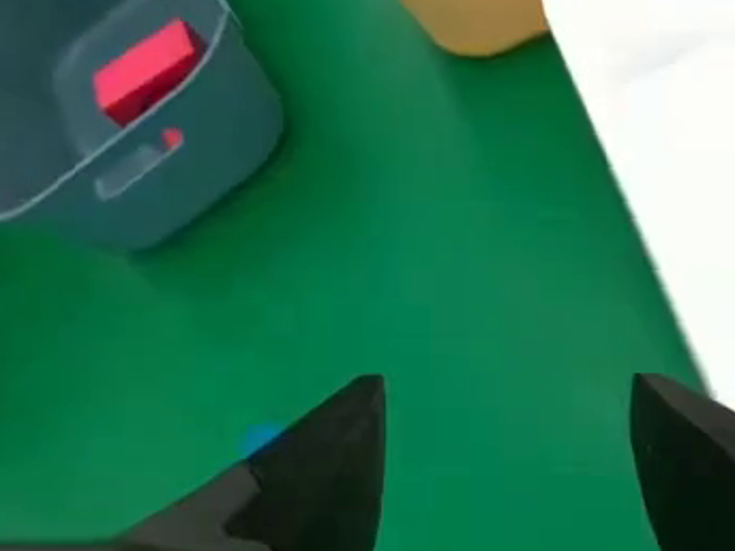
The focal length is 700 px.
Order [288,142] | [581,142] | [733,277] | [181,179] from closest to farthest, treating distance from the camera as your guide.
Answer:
1. [733,277]
2. [581,142]
3. [181,179]
4. [288,142]

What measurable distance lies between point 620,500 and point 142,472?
0.689 ft

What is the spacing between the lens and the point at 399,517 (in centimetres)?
26.7

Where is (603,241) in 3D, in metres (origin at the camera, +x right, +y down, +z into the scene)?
(0.095, -0.014, 0.271)

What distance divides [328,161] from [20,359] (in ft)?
0.638

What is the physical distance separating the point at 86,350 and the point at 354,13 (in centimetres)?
22.2

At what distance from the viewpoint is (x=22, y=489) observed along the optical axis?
13.74 inches

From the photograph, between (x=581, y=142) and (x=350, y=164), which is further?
(x=350, y=164)

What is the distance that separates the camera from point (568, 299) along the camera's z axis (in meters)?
0.269

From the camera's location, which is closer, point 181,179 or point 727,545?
point 727,545

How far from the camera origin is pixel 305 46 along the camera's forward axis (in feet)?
1.237

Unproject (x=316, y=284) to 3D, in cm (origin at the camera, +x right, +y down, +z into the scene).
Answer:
(-2.2, 0.4, 32.1)

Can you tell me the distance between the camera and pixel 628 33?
0.248m

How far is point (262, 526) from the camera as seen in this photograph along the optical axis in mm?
62

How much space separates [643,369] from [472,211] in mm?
100

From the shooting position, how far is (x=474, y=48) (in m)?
0.311

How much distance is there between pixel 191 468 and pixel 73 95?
0.801 feet

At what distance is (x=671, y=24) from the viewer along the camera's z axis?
0.250 metres

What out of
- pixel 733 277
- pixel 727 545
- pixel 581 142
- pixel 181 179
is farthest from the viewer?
pixel 181 179

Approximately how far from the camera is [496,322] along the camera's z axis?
27.8 cm

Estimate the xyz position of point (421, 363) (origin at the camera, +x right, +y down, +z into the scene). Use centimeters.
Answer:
(2.3, 3.6, 28.6)
